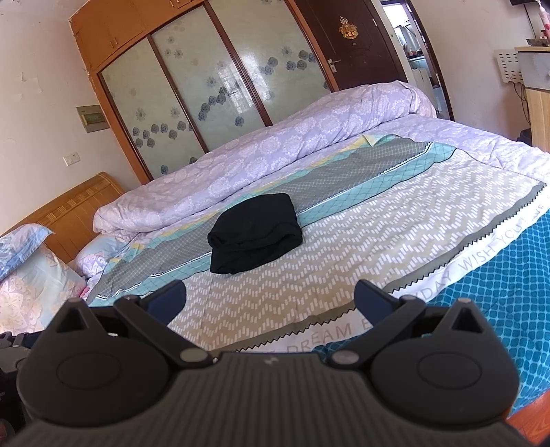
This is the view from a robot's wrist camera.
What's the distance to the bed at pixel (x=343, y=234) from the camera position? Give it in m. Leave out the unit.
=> 0.497
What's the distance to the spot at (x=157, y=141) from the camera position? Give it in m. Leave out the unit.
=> 2.331
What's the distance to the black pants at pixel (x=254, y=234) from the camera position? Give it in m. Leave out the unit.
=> 0.546
